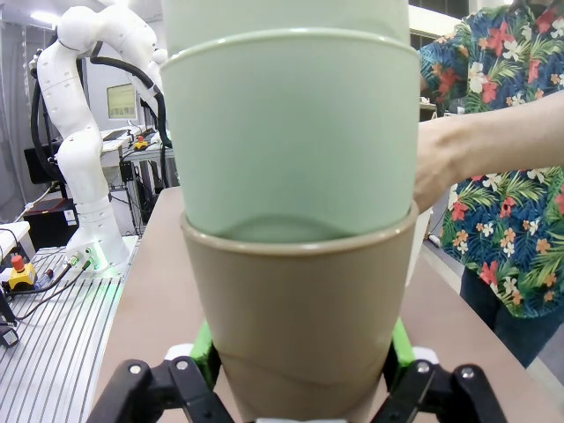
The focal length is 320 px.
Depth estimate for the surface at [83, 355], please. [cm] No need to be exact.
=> Roughly 54 centimetres
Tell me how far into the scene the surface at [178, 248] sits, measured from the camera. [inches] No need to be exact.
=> Roughly 27 inches
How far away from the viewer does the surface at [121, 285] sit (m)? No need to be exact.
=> Roughly 0.78 metres
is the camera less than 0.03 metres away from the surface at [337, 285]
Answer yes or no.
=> No
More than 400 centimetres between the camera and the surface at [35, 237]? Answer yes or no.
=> No
